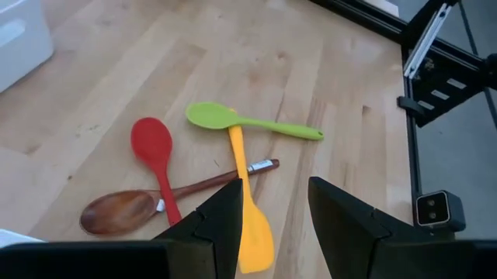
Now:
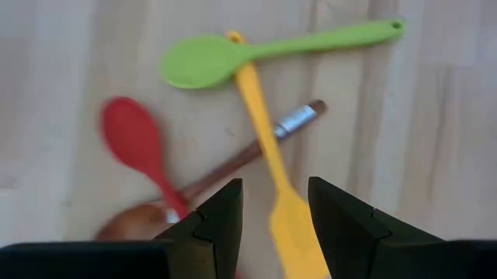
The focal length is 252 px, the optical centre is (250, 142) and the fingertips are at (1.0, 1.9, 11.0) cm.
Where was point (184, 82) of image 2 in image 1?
[198, 122]
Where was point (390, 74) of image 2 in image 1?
[316, 158]
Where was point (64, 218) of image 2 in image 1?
[60, 189]
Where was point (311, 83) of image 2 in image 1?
[271, 149]
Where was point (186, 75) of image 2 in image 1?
[201, 119]
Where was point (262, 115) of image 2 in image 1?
[241, 156]
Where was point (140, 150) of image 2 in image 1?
[155, 152]
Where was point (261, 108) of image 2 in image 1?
[241, 152]
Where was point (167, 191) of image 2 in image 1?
[164, 185]
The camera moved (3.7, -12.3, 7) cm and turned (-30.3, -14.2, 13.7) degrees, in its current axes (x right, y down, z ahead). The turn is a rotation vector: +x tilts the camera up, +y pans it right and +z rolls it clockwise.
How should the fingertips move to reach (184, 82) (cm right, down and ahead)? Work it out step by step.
In image 1: (198, 122)
Lens distortion: small
Corrected for the turn = (198, 122) rotated by (30.3, 14.2, -13.7) degrees = (236, -21)
Shift in y = -21 − 82 = -103 px
Pixels from centre = -21 − 142 = -163 px
Depth = (focal length × move down − pixels from centre × move ahead) ÷ shift = (252 × (-12.3) − (-163) × 7) ÷ (-103) = (-3099.6 − (-1141)) ÷ (-103) = -1958.6 ÷ (-103) = 19.0 cm
Right of the camera = (x − centre x) × depth ÷ focal length = (184 − 250) × 19.0 ÷ 252 = -5.0 cm
Down from the camera = (y − centre y) × depth ÷ focal length = (82 − 142) × 19.0 ÷ 252 = -4.5 cm
From the fingertips = (right, down, depth) − fingertips = (-5.0, -4.5, 19.0) − (1.0, 1.9, 11.0) = (-6.0, -6.4, 8.0) cm
If I closed now, would that point be between the fingertips? no
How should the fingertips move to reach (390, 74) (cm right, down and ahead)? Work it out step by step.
In image 1: (316, 158)
Lens distortion: small
Corrected for the turn = (316, 158) rotated by (30.3, 14.2, -13.7) degrees = (389, -22)
Shift in y = -22 − 74 = -96 px
Pixels from centre = -22 − 142 = -164 px
Depth = (focal length × move down − pixels from centre × move ahead) ÷ shift = (252 × (-12.3) − (-164) × 7) ÷ (-96) = (-3099.6 − (-1148)) ÷ (-96) = -1951.6 ÷ (-96) = 20.3 cm
Right of the camera = (x − centre x) × depth ÷ focal length = (390 − 250) × 20.3 ÷ 252 = 11.3 cm
Down from the camera = (y − centre y) × depth ÷ focal length = (74 − 142) × 20.3 ÷ 252 = -5.5 cm
From the fingertips = (right, down, depth) − fingertips = (11.3, -5.5, 20.3) − (1.0, 1.9, 11.0) = (10.3, -7.4, 9.3) cm
If I closed now, would that point be between the fingertips? no
